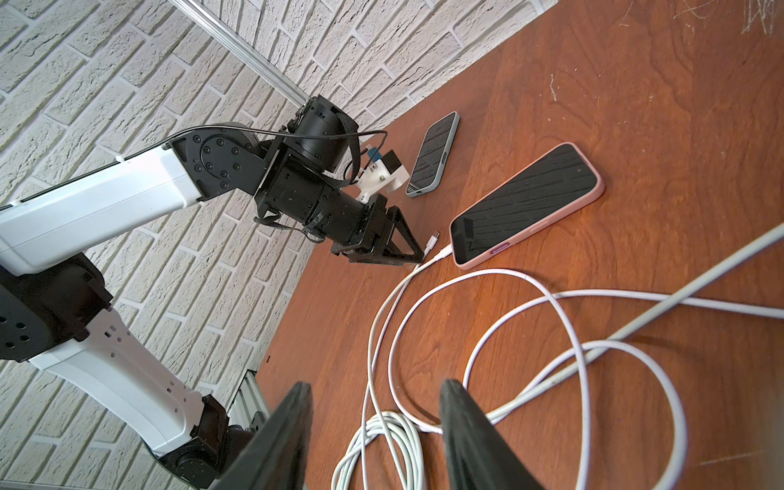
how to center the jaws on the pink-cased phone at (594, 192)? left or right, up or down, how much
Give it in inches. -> Correction is 7.2 inches to the right and 0.7 inches up.
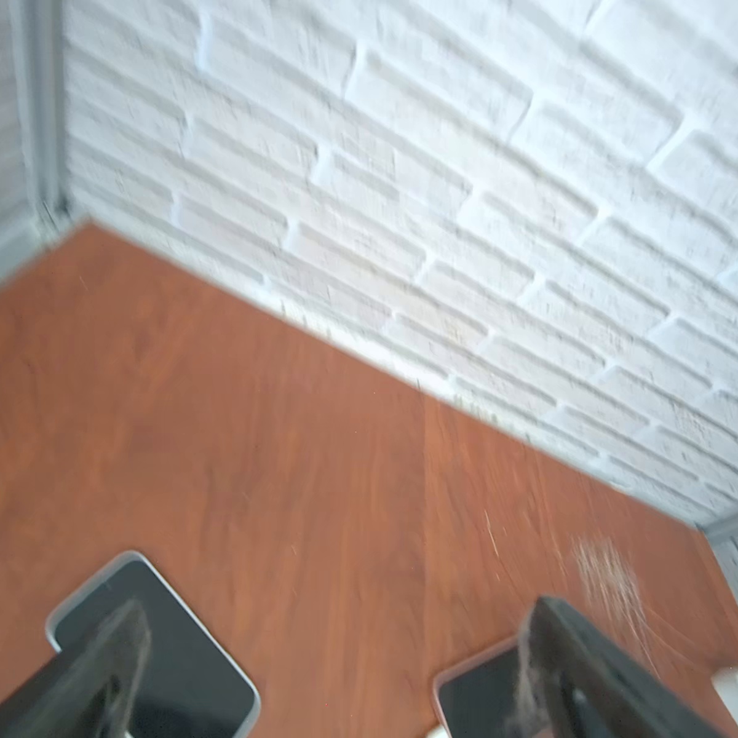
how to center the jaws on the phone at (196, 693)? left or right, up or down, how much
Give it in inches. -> Correction is 4.1 inches to the left and 9.1 inches down.
